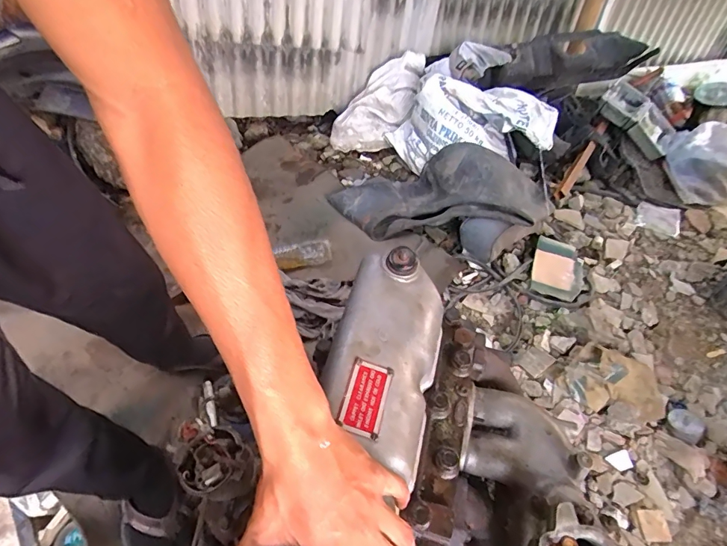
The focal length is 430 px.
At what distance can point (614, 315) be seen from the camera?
4.154 ft

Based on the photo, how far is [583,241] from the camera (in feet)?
4.80

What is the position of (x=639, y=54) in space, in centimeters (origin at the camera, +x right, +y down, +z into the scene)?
(96.8, -76.8, 152.4)

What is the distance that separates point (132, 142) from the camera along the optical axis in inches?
10.11

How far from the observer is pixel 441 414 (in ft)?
1.53

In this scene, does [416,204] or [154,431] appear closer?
[154,431]

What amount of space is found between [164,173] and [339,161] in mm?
1558

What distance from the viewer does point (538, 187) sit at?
1.50 meters

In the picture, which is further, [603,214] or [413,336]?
[603,214]

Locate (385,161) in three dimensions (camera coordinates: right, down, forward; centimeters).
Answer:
(9.0, -44.7, 174.7)

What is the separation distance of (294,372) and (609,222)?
5.182 feet

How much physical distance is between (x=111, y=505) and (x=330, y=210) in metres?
1.00

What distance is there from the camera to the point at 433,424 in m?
0.46

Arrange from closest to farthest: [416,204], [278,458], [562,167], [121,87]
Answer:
[121,87] → [278,458] → [416,204] → [562,167]

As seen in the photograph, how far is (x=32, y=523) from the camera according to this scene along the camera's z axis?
33.15 inches

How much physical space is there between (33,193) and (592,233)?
1541mm

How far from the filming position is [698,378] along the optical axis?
3.789 feet

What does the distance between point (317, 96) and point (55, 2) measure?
5.655 feet

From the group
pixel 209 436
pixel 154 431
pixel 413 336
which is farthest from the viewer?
pixel 154 431

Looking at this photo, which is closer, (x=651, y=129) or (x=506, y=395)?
(x=506, y=395)

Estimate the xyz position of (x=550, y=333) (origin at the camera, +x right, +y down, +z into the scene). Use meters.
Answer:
(0.526, 0.172, 1.222)

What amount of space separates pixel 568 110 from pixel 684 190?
522mm

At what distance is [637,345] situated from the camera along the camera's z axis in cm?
118.8
